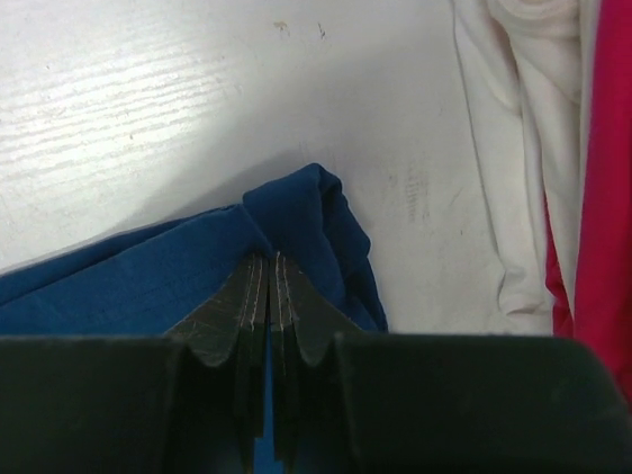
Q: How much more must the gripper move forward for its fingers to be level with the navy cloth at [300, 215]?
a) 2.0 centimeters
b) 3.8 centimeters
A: a
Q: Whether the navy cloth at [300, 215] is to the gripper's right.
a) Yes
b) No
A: a
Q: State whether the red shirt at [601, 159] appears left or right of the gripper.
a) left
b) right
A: b
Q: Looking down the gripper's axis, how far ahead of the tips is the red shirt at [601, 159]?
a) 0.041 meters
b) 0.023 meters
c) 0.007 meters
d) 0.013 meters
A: b
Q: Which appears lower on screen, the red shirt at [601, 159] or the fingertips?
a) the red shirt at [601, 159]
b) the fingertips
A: b
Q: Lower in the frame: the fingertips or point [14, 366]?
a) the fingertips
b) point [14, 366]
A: b
